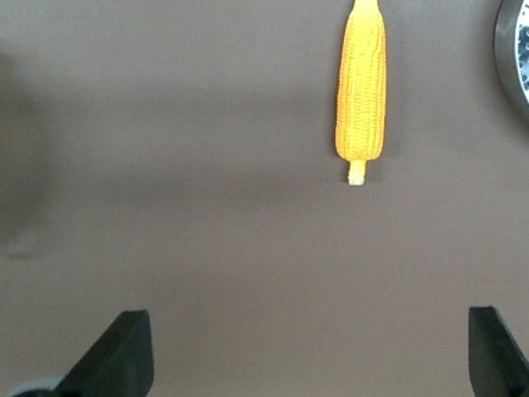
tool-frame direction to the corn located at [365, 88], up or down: up
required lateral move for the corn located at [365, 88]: right
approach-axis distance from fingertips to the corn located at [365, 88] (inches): 15
